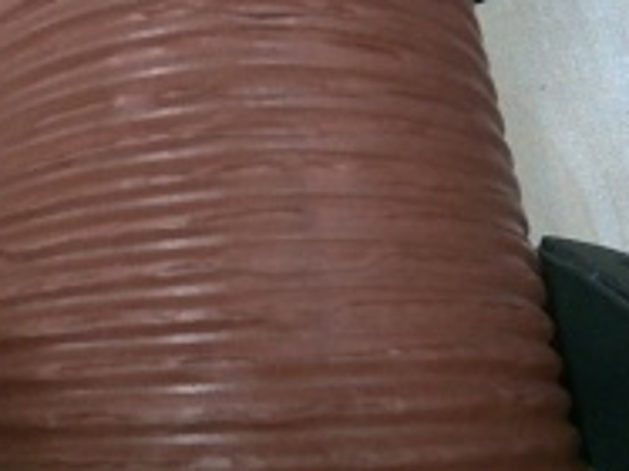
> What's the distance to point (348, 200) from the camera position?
about 6.7 cm
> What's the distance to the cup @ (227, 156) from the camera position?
about 6.5 cm
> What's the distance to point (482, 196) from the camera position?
about 7.8 cm
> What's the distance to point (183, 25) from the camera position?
about 6.6 cm
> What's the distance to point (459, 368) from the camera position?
about 6.9 cm
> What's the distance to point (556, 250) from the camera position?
about 9.1 cm
